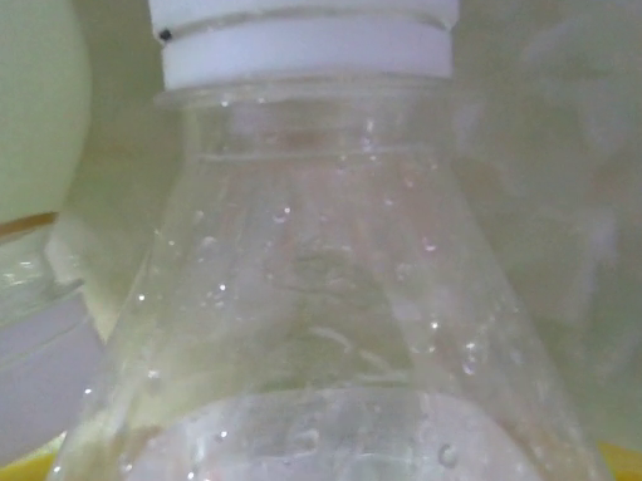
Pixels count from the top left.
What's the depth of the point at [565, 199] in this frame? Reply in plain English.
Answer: I'd estimate 0.104 meters.
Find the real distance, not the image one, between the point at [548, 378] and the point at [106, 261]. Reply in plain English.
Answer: 0.100 meters or so.
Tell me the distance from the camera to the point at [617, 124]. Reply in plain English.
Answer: It's roughly 0.102 meters from the lens.
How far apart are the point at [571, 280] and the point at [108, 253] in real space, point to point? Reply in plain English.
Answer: Just about 0.100 meters.
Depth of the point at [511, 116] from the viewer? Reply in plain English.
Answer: Somewhere near 0.101 meters.
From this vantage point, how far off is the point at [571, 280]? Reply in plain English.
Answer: Its depth is about 0.107 meters.
